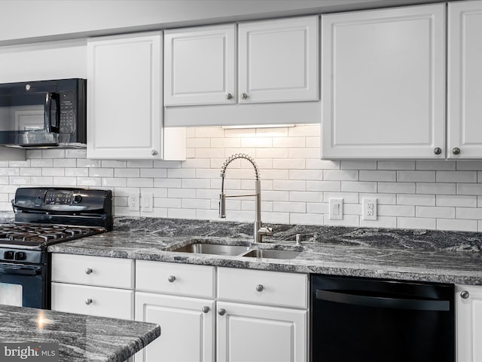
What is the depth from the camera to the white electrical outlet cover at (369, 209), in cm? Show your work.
Edges: (369, 197), (369, 220)
Physical size across the line of sight ≈ 12.6 cm
Size in the image = 220 - 197 = 23 px
Focal length ≈ 480 px
Depth = focal length × physical size / size in the image = 480 × 12.6 / 23 = 263.0 cm
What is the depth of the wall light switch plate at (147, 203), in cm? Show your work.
Edges: (147, 192), (147, 212)
Physical size across the line of sight ≈ 12.7 cm
Size in the image = 212 - 192 = 20 px
Depth = focal length × physical size / size in the image = 480 × 12.7 / 20 = 304.8 cm
